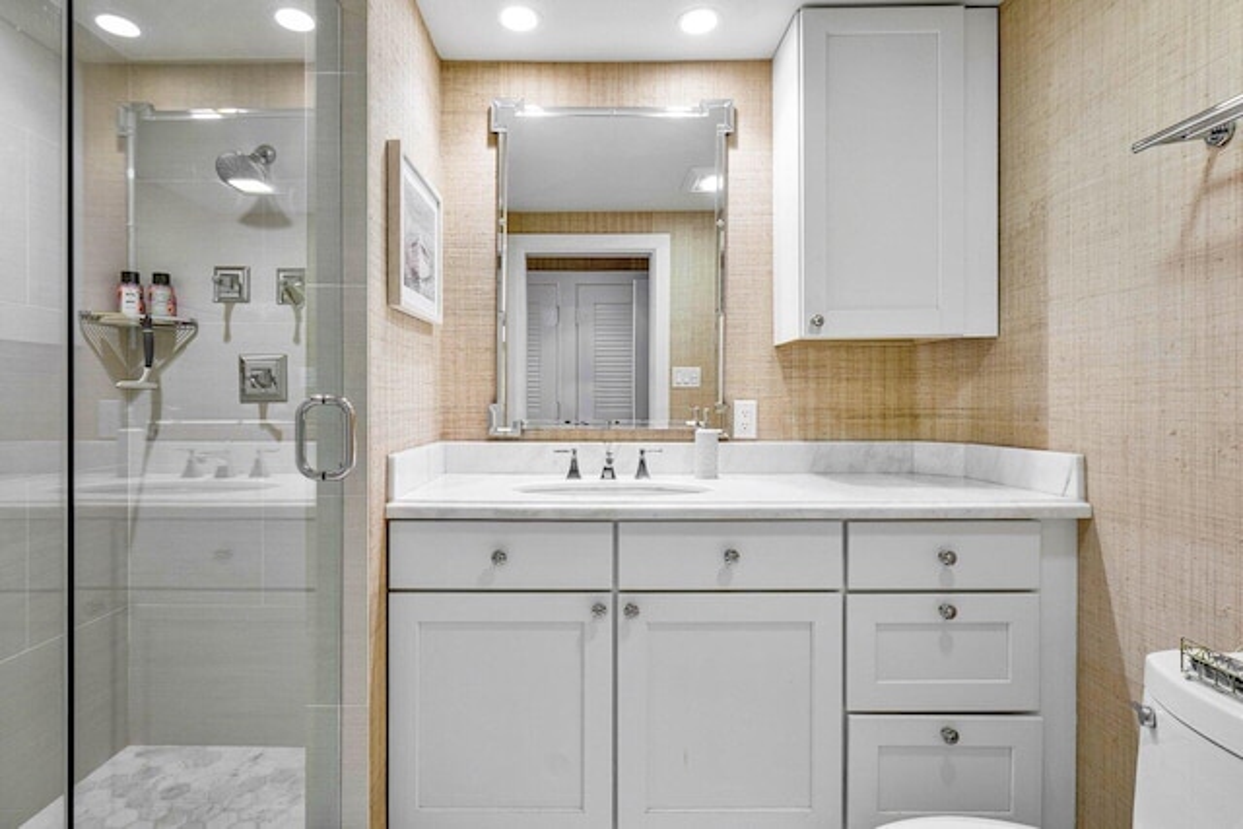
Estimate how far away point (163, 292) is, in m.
1.004
